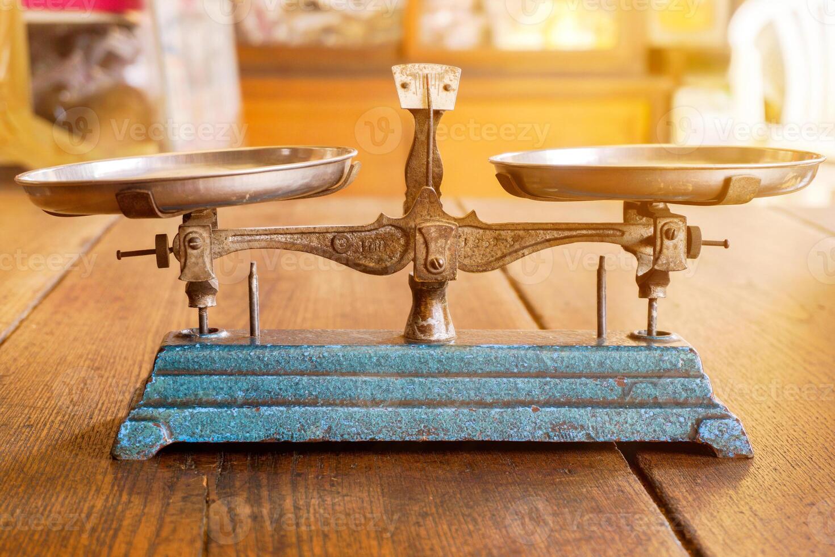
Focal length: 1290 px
- For this image, determine the depth of the balance scale near (438, 250). Measure in inches.
- 27.9 inches
- For this image, determine the depth of the vertical metal pin near (601, 297). Measure in inches.
- 28.6 inches
- For this image, determine the depth of the flat metal top plate near (396, 337). Measure in inches.
- 28.4 inches
- For this image, determine the depth of the brass weighing pan near (188, 181). Measure in inches.
- 25.3 inches
- What would a ruler say the vertical metal pin near (601, 297) is, lengthwise, in inches?
- 1.8 inches
- Ignore everything else; how wide is the vertical metal pin near (601, 297), in inches?
- 0.2 inches
- How long is the flat metal top plate near (396, 337) in actual size, in inches?
- 11.4 inches
- how far is the brass weighing pan near (188, 181) from the vertical metal pin near (601, 297) in real life
Measure in inches.
- 9.5 inches
